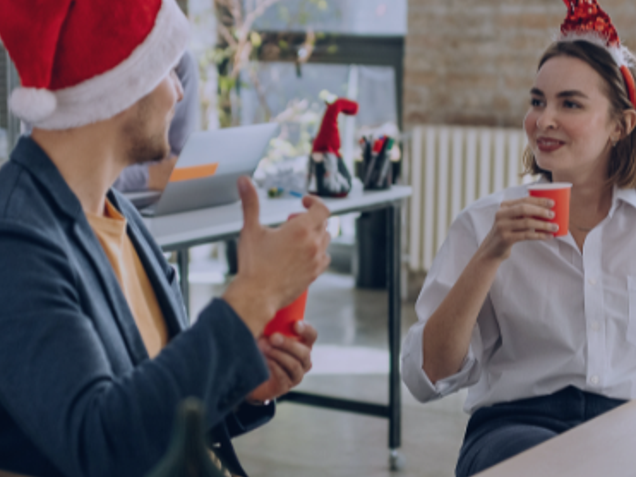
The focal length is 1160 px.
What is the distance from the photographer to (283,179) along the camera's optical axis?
11.2 feet

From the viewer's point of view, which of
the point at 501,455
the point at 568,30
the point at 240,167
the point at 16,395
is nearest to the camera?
the point at 16,395

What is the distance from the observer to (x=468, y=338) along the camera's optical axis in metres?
1.89

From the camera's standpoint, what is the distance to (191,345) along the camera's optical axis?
3.90 feet

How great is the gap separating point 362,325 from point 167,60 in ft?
11.9

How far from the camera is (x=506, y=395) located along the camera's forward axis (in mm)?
1914

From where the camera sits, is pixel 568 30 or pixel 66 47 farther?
pixel 568 30

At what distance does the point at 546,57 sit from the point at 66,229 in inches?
43.3

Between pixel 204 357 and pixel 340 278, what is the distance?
463 cm

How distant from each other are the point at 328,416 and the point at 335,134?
1.09 metres

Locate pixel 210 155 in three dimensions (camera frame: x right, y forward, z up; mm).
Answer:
(-273, 2991, 211)

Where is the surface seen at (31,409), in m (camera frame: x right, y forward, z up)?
(-0.29, 1.21, -0.17)

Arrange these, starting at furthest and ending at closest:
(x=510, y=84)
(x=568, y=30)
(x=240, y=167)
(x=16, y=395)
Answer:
(x=510, y=84), (x=240, y=167), (x=568, y=30), (x=16, y=395)

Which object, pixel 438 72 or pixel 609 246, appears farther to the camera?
pixel 438 72

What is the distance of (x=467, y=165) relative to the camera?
16.1 feet

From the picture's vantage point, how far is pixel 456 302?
187cm

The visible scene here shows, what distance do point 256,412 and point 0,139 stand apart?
3644mm

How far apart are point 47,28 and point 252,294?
1.25 ft

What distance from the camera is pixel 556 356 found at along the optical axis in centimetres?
191

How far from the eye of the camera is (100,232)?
1.47 m

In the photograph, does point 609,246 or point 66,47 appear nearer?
point 66,47

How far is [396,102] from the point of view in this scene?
5.52 m

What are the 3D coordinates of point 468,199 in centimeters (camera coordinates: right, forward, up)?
(65, 494, 17)
